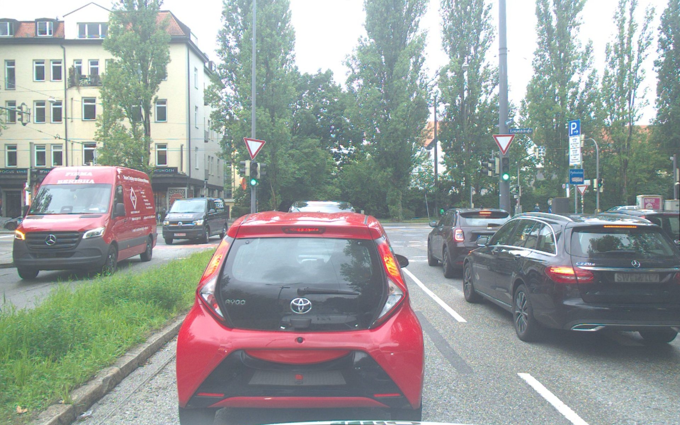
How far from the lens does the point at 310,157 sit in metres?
60.5

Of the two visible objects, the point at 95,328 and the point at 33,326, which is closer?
the point at 33,326

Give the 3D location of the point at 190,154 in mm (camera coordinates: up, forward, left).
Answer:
(5421, 60026, 16283)

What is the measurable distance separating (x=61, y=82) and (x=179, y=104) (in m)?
12.4

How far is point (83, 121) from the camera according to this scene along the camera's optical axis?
57.9 meters

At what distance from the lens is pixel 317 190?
5913 centimetres

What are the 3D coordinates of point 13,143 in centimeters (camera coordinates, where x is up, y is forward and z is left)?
(643, 5915, 3432)

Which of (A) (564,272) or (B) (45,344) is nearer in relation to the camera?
(B) (45,344)

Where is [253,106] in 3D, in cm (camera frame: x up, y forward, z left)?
(855, 5022, 805)

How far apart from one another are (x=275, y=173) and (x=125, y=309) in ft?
154

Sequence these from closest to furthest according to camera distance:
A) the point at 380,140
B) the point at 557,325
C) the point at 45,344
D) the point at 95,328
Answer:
the point at 45,344
the point at 95,328
the point at 557,325
the point at 380,140

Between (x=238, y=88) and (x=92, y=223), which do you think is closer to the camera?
(x=92, y=223)

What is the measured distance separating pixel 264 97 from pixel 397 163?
43.5 ft

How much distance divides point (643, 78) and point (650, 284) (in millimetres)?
61510

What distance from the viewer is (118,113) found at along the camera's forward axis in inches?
1969

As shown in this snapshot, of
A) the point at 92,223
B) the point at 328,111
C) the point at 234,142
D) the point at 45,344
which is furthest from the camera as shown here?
the point at 328,111

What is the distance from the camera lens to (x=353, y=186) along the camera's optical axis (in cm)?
5966

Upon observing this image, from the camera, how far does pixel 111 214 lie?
1336 cm

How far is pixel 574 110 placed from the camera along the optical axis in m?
58.5

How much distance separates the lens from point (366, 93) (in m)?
48.9

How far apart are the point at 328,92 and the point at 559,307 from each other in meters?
66.0

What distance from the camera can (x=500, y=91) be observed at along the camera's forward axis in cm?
5827

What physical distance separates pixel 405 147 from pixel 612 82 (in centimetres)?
2702
